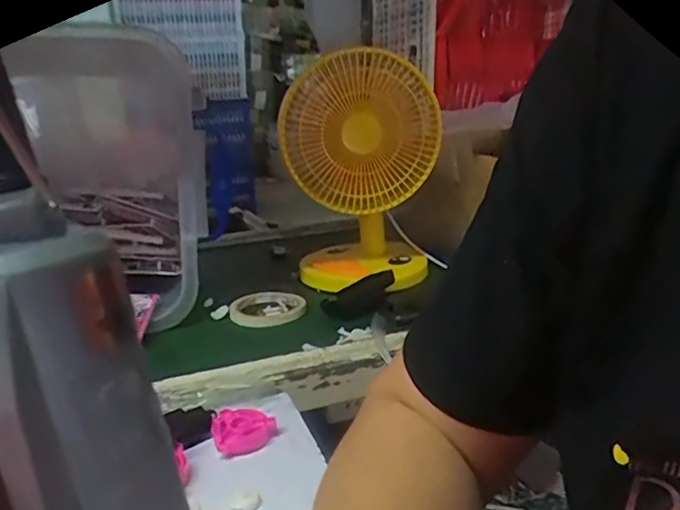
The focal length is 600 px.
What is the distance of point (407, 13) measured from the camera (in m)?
2.08

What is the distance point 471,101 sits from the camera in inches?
89.20

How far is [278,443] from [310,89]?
17.90 inches

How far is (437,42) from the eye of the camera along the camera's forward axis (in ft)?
6.75

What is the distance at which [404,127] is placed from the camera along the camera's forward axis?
81.5cm

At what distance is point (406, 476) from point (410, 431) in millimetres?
39

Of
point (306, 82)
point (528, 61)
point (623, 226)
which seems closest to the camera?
point (623, 226)

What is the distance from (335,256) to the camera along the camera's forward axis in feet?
3.14

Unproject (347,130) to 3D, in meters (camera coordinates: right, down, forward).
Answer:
(0.010, -0.166, 0.807)

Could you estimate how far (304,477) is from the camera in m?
0.47

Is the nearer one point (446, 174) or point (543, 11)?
point (446, 174)

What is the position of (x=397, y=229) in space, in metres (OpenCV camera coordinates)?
(0.091, -0.041, 0.959)

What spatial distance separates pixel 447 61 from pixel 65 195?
156.3 cm

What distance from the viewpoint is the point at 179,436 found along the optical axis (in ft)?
1.70

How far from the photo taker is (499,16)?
2.32 m

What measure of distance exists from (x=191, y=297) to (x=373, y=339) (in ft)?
0.83

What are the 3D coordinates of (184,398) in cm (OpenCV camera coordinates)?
(-14.8, 13.6, 57.3)

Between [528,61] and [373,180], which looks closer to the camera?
[373,180]

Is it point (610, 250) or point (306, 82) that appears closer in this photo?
point (610, 250)

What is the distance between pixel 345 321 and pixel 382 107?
290 millimetres

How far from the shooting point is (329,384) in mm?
626

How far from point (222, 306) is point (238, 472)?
1.131 feet

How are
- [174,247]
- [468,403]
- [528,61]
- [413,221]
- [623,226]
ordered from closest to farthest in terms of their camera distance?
[623,226] → [468,403] → [174,247] → [413,221] → [528,61]
